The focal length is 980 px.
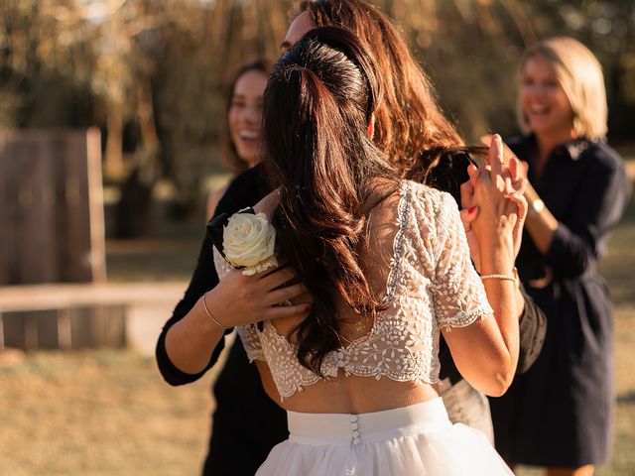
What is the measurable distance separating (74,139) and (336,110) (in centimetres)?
647

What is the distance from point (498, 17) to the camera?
11.9 meters

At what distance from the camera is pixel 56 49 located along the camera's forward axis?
8125 mm

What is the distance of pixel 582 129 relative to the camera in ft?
12.2

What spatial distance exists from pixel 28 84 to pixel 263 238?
11.1m

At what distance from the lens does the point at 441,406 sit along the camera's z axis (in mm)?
2039

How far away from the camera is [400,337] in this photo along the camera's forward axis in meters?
1.90

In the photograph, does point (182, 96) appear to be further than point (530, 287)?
Yes

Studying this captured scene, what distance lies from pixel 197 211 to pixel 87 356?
10.7 meters

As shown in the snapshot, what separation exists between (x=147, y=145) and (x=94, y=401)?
4.32m

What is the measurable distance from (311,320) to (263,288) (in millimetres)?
117

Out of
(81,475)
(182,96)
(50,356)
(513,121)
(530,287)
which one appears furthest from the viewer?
(513,121)

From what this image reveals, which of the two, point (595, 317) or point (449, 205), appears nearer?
point (449, 205)

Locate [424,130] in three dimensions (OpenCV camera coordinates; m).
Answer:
(0.24, -0.25, 2.23)

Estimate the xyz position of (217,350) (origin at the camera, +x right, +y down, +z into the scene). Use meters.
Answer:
(-0.23, 0.26, 2.22)

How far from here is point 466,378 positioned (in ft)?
6.66

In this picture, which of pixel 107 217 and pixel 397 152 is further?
pixel 107 217

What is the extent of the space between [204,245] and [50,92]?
9.82 metres

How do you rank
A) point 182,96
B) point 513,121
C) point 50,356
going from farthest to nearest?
point 513,121 > point 182,96 > point 50,356

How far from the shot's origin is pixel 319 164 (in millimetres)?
1846

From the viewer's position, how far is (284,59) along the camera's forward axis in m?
1.95

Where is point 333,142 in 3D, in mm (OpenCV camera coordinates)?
(31, -182, 1860)

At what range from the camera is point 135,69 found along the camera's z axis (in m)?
9.10
